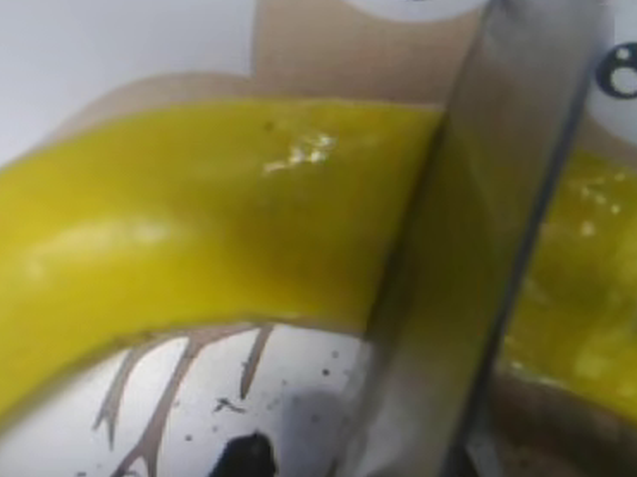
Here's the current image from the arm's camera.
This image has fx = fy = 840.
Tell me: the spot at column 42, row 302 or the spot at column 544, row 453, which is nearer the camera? That would be the spot at column 42, row 302.
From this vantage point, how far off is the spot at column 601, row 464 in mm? I'd estimate 134 millimetres.
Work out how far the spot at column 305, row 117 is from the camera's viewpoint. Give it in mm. It's about 103 millimetres away.
